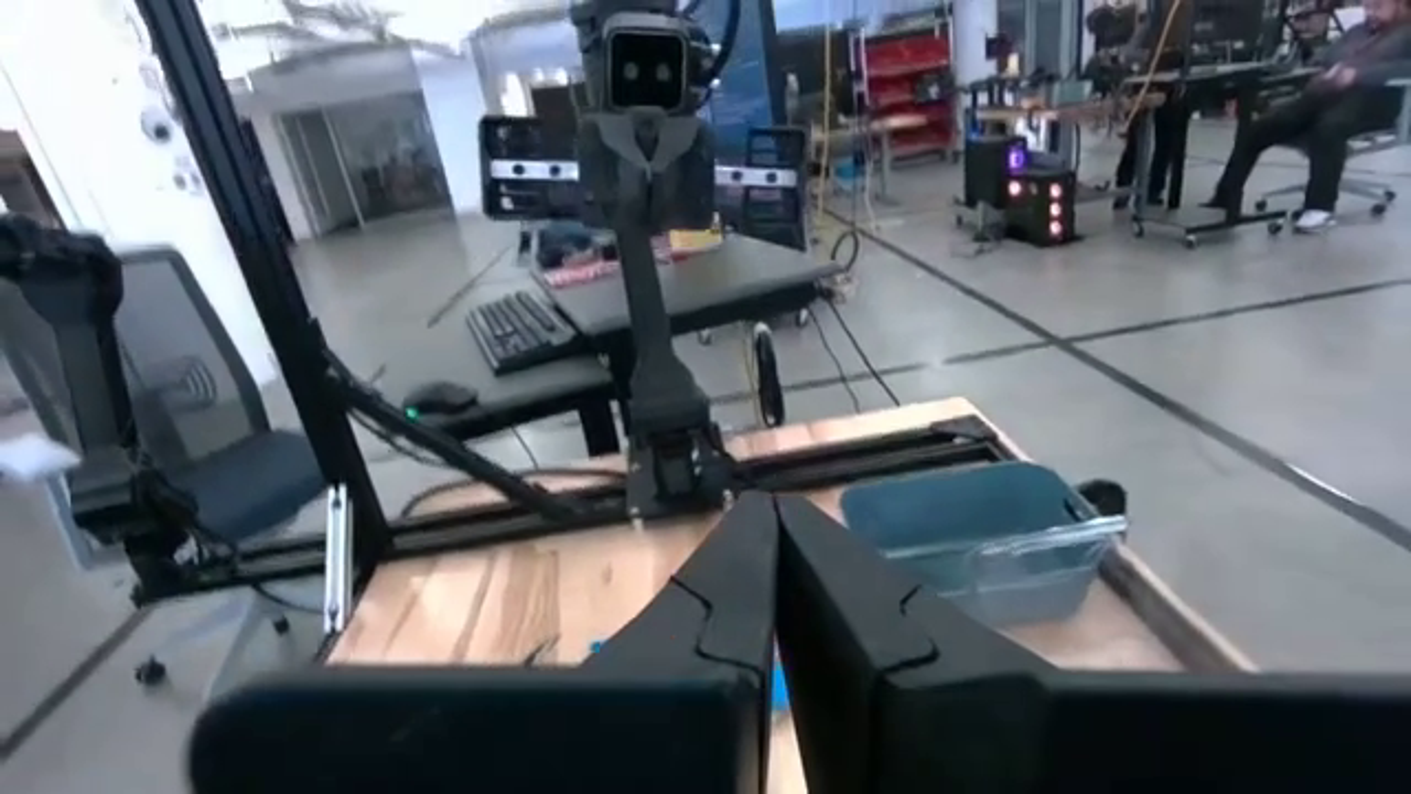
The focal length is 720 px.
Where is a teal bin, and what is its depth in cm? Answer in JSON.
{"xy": [997, 570], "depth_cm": 56.9}
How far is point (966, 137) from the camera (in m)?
5.50
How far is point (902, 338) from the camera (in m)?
3.76
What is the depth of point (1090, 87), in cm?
495.6
